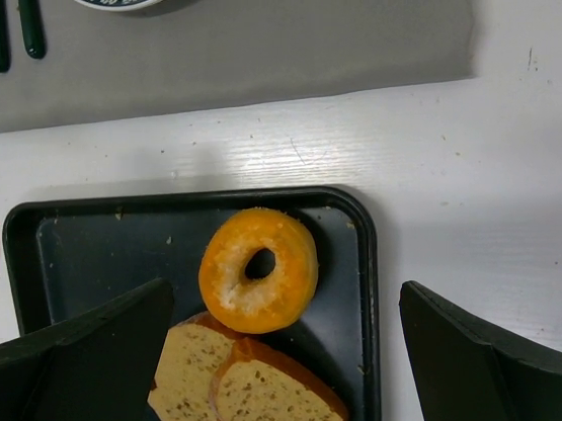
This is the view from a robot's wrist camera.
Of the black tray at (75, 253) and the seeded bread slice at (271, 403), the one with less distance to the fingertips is the seeded bread slice.
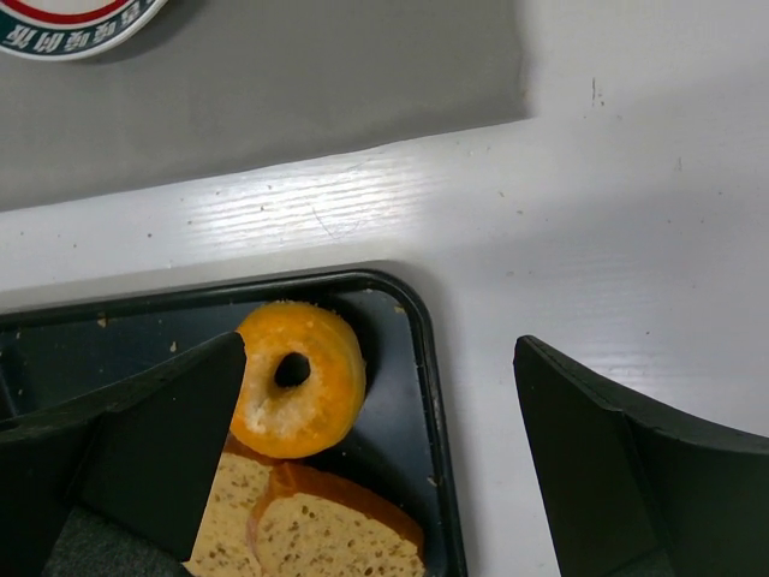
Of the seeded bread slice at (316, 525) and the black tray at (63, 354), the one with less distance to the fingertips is the seeded bread slice.
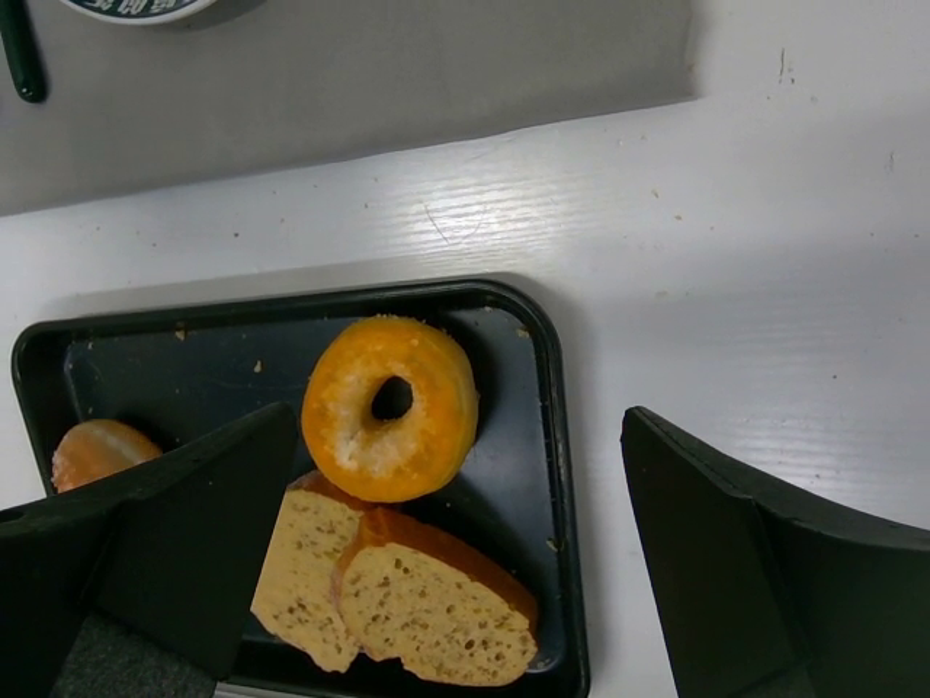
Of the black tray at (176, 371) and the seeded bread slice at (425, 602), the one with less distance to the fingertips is the seeded bread slice.
